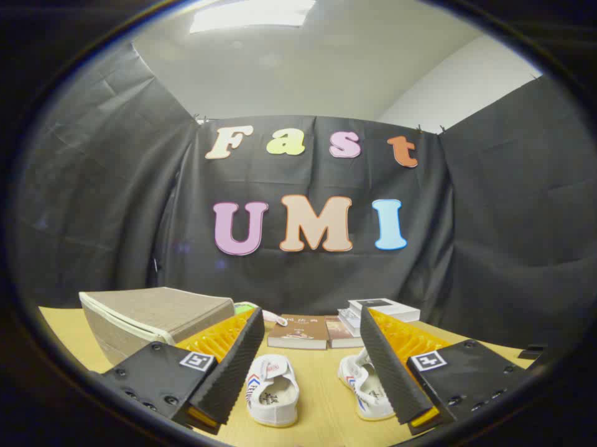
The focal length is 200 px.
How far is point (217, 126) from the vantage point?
3.907ft

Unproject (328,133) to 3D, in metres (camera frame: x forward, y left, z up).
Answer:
(1.148, -0.171, 0.644)

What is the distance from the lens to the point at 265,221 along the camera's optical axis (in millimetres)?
1003

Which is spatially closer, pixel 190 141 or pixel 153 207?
pixel 153 207

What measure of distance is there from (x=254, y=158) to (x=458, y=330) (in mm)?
1560

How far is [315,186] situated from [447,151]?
93.1 cm

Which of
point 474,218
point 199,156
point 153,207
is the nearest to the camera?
point 474,218

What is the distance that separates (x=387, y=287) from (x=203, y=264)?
0.920 metres

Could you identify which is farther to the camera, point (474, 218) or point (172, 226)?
point (172, 226)

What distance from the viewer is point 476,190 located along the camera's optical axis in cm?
75.2

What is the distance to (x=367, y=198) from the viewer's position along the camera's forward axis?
1017mm

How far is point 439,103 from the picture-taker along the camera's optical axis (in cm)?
99.8

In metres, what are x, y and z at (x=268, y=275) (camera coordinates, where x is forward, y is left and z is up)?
(0.932, 0.147, -0.280)

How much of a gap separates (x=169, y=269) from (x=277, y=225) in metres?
0.644

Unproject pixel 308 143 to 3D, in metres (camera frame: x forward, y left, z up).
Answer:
(1.127, -0.051, 0.550)

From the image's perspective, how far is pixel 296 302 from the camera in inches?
35.12

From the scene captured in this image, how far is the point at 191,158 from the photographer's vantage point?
1091 millimetres

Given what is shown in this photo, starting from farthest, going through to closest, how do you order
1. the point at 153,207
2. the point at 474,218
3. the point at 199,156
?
the point at 199,156
the point at 153,207
the point at 474,218

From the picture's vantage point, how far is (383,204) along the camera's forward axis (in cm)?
99.0

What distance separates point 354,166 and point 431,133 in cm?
76.1

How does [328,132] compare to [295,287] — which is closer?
[295,287]

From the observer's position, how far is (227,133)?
3.864ft

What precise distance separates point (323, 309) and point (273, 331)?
0.416 meters
